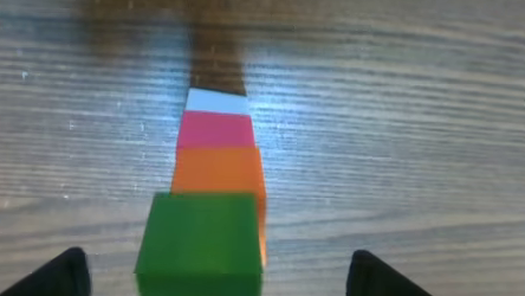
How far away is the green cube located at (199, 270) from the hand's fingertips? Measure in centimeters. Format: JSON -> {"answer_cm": 2.1}
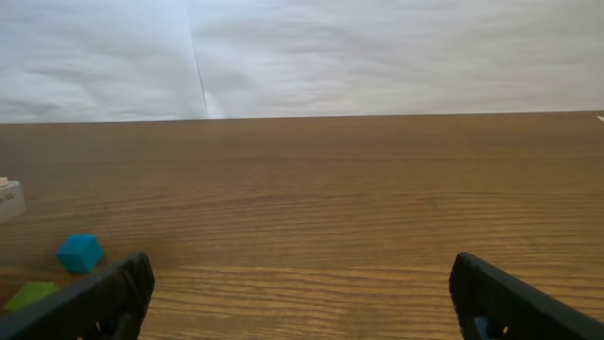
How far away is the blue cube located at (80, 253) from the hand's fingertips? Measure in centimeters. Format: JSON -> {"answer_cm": 30.8}
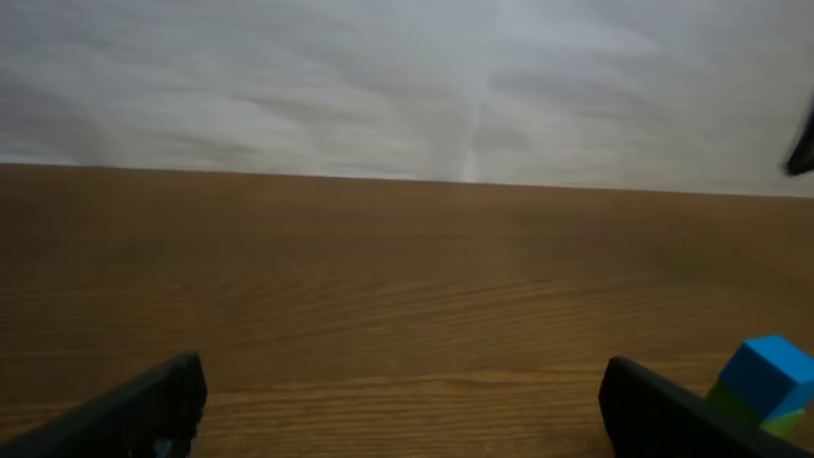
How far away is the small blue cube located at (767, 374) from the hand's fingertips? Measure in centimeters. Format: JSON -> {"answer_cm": 30.1}
